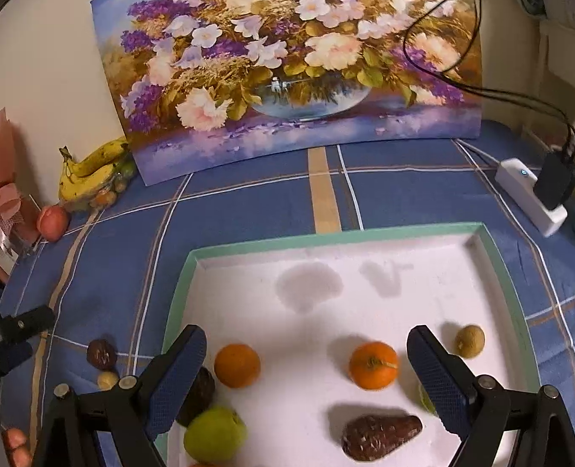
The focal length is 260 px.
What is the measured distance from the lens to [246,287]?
0.789ft

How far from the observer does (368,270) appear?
0.741ft

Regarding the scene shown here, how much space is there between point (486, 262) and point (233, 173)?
1.116 ft

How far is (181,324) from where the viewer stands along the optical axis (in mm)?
212

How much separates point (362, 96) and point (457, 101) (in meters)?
0.156

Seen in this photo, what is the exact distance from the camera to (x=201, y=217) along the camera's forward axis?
320 mm

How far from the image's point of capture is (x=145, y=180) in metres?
0.414

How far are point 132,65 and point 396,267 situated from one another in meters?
0.457

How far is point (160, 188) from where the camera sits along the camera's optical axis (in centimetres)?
40.1

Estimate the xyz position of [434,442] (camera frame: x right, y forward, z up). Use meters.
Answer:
(0.103, 0.119, -0.147)

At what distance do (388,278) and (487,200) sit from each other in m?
0.182

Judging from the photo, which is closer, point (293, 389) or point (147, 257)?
point (293, 389)

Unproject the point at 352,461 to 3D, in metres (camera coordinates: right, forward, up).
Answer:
(0.043, 0.126, -0.158)

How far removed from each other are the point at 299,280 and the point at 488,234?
0.185 metres

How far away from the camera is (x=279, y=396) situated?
170 mm

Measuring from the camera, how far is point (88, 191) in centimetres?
38.3

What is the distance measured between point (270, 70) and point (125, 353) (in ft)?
1.274

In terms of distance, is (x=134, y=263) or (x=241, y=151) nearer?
(x=134, y=263)

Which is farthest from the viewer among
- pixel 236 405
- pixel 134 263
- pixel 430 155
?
pixel 430 155

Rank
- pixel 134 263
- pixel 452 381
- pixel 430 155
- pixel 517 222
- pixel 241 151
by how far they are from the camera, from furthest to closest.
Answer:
pixel 241 151 > pixel 430 155 > pixel 134 263 > pixel 517 222 > pixel 452 381

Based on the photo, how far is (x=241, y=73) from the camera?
1.027 feet

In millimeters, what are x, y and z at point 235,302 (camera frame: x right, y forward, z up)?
(-49, 232, -63)

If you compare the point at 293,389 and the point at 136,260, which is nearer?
the point at 293,389
